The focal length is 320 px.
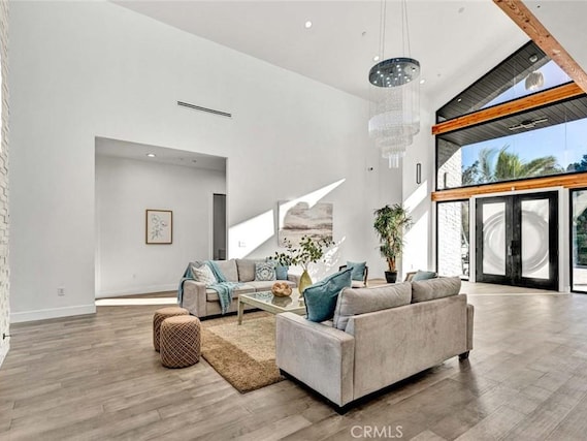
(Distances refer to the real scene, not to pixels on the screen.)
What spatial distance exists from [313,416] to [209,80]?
603cm

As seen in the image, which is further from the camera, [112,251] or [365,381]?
[112,251]

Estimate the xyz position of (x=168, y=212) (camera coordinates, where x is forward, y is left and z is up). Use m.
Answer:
(6.91, 2.71, 0.18)

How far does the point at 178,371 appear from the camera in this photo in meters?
3.01

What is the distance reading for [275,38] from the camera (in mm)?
6431

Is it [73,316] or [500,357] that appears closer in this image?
[500,357]

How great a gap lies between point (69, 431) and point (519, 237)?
9251mm

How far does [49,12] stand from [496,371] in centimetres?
737

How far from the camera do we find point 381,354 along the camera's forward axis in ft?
8.27

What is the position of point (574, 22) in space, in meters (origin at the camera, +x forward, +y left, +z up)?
(2.65, -2.21, 1.56)

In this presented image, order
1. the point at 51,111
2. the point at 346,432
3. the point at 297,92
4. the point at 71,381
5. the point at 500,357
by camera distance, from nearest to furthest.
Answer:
the point at 346,432
the point at 71,381
the point at 500,357
the point at 51,111
the point at 297,92

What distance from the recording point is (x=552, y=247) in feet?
24.8

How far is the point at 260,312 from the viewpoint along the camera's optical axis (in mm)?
5286

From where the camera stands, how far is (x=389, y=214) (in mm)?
8358

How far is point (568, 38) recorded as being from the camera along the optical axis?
2.88m

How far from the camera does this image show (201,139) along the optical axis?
6.18 m

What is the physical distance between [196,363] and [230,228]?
359 cm

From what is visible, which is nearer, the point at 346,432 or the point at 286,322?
the point at 346,432

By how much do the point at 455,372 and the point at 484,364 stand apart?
0.43 metres

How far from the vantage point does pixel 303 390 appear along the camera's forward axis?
8.75 feet

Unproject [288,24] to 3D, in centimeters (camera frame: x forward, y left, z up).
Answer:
(608, 10, 368)

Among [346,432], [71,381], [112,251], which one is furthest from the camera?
[112,251]

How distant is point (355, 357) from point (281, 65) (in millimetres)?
6770
